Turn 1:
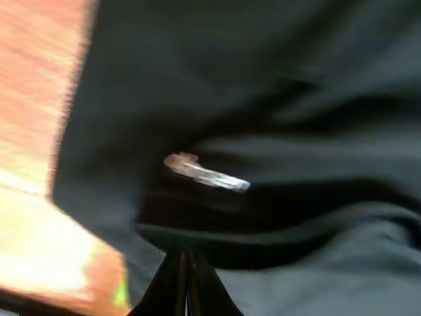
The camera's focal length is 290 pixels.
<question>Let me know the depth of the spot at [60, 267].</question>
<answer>~24.6cm</answer>
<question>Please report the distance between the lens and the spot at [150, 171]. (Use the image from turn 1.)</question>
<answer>~16.2cm</answer>
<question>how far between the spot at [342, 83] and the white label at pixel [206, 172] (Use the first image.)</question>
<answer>~7.9cm</answer>
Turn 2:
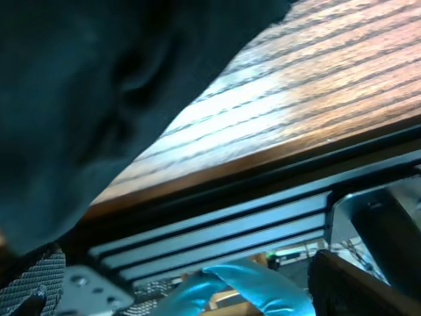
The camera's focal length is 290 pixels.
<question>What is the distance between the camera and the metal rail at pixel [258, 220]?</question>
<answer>~15.9cm</answer>
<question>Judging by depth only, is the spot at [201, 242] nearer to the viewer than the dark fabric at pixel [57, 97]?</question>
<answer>No</answer>
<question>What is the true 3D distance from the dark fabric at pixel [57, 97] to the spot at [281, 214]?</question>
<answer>~12.3cm</answer>
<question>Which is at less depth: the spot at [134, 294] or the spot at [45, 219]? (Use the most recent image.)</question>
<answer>The spot at [45, 219]</answer>
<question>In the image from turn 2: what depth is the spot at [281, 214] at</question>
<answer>~15.8cm</answer>
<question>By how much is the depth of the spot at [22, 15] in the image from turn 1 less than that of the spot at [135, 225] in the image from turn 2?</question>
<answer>4.3cm</answer>
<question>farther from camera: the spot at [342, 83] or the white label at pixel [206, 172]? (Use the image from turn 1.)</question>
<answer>The white label at pixel [206, 172]</answer>
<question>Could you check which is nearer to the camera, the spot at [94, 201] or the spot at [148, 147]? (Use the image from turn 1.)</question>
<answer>The spot at [148, 147]</answer>
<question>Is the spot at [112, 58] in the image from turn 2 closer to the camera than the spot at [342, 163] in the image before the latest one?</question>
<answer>Yes</answer>
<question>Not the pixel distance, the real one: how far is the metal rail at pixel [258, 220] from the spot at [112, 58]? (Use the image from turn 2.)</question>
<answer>~11.1cm</answer>
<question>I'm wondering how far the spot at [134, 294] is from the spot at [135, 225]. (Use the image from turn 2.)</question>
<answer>~6.4cm</answer>
